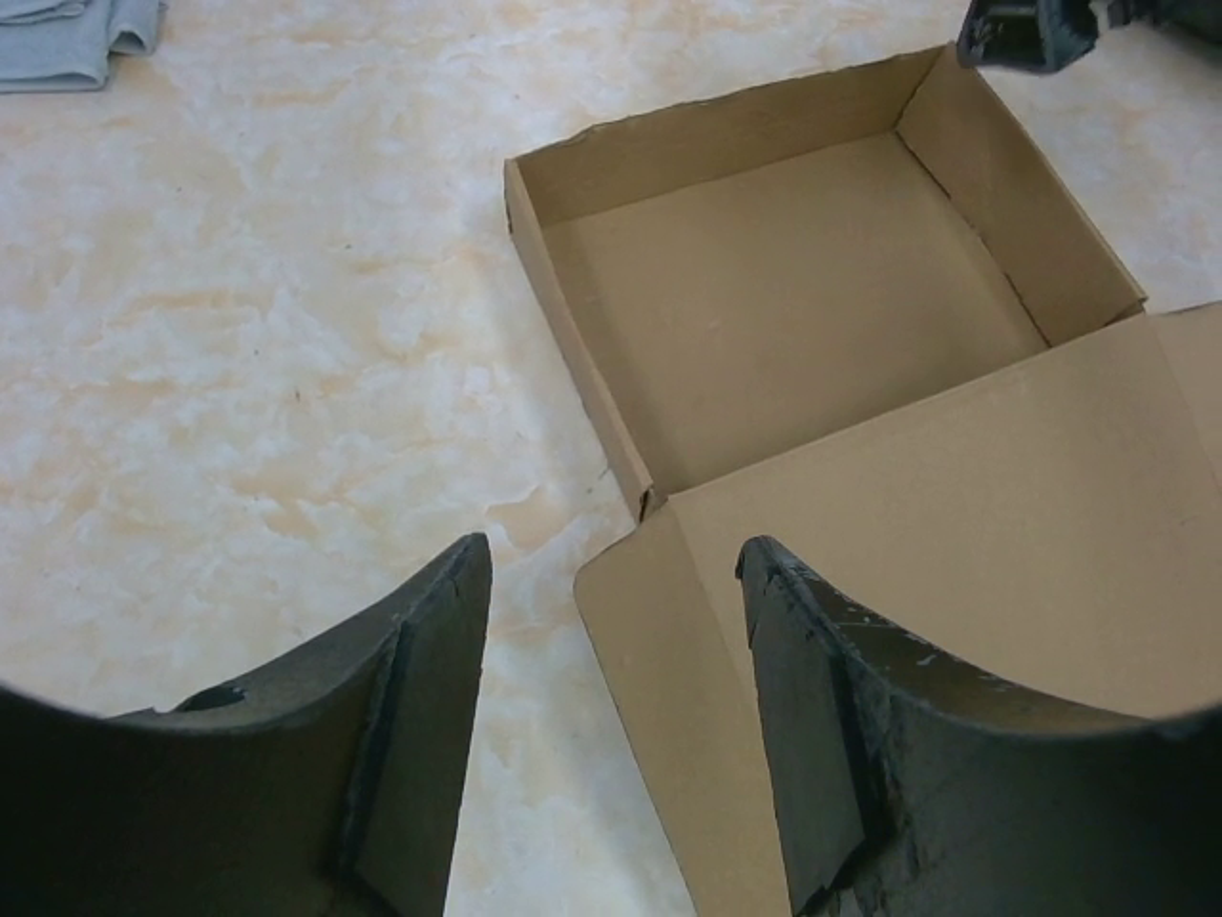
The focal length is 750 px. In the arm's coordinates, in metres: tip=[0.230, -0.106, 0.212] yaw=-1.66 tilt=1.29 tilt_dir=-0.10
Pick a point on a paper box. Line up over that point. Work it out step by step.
Paper box: pixel (833, 304)
Spot straight below the gripper: (609, 673)
Offset right in the picture ≈ 0.121 m
Offset up in the picture ≈ 0.203 m
Picture right, in the arm's axes = (cos(yaw), sin(yaw)) = (cos(-1.66), sin(-1.66)) = (-0.089, -0.996)
Picture up, in the arm's axes = (-sin(yaw), cos(yaw)) = (0.996, -0.089)
Move = offset right × picture right + offset up × picture up = 0.121 × (-0.089, -0.996) + 0.203 × (0.996, -0.089) = (0.191, -0.139) m
Goal = tip + move = (0.230, -0.106) + (0.191, -0.139) = (0.421, -0.245) m
Length of the move = √(0.191² + (-0.139)²) = 0.236 m
Already lined up (within 0.02 m)? 0.236 ≥ 0.02, so no
